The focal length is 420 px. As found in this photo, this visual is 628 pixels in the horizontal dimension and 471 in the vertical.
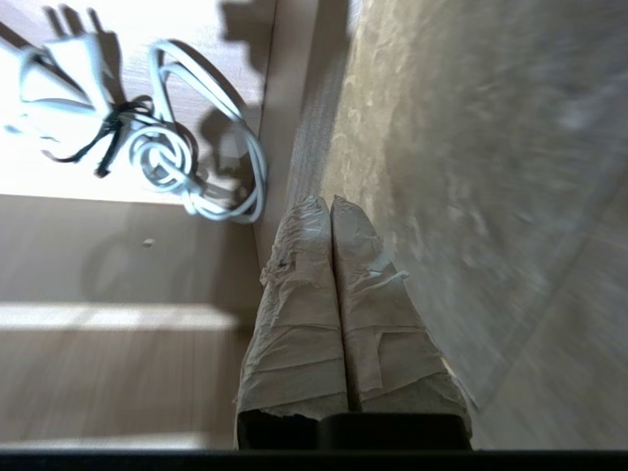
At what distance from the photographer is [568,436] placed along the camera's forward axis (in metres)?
0.165

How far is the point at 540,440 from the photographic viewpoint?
0.176 meters

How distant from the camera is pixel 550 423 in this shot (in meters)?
0.171

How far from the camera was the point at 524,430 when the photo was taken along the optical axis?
0.184 m
